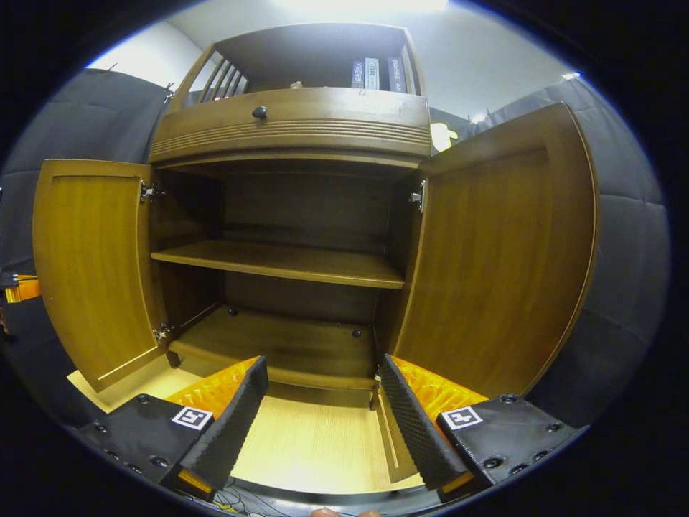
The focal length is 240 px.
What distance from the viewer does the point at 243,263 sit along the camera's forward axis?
0.389 meters

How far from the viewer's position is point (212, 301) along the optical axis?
66.8 cm

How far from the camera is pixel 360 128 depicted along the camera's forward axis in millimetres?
317

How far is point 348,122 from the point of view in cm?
31.5

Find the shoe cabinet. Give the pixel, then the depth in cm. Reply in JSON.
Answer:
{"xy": [296, 237], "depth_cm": 67.7}

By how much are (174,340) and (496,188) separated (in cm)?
72.5

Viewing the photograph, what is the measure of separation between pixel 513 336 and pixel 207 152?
50.7 cm

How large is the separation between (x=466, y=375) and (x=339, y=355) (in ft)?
1.454

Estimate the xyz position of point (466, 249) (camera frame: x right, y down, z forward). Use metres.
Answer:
(0.123, -0.011, 0.210)

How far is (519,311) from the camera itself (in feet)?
0.409

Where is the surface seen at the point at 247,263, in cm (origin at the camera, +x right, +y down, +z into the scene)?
(-17.4, 1.0, 38.6)

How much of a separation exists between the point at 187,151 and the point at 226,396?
0.454 metres

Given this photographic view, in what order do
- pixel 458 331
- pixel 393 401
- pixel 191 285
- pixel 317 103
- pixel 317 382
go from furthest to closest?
pixel 191 285 → pixel 317 382 → pixel 317 103 → pixel 458 331 → pixel 393 401

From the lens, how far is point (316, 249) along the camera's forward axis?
2.027 feet

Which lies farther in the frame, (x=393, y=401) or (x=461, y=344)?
(x=461, y=344)

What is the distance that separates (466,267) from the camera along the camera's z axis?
0.674ft

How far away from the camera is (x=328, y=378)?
0.460m

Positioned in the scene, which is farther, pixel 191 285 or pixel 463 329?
pixel 191 285
